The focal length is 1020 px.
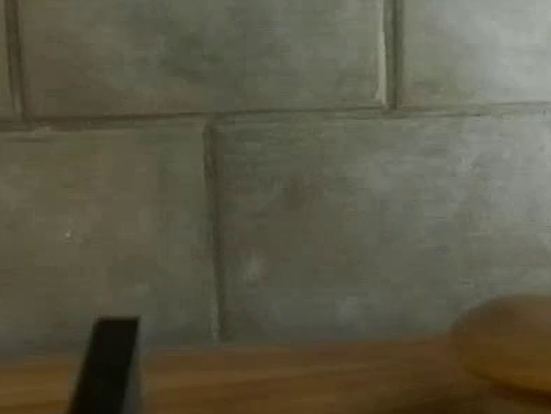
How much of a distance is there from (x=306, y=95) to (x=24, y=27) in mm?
234

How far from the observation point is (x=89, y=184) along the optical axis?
0.843 metres

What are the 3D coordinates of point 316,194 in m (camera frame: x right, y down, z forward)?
(0.033, -0.010, 0.846)

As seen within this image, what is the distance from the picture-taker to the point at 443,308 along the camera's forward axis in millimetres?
876

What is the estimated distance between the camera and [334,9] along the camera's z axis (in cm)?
80.7

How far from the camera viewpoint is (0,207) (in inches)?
33.36

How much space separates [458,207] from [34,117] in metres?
0.357

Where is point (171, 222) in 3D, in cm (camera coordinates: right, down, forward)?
(-8.7, 1.3, 85.1)

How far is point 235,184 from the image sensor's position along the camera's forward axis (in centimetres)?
84.3

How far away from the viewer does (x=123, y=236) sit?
854 mm

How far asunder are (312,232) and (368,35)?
16.7cm

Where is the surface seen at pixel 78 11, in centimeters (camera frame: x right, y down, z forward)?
(-15.8, -15.6, 81.1)

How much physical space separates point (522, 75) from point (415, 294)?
0.660ft

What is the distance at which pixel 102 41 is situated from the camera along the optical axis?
0.816 metres

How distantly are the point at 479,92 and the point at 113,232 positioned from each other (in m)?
0.320

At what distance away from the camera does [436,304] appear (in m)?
0.875

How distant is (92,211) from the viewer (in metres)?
0.849
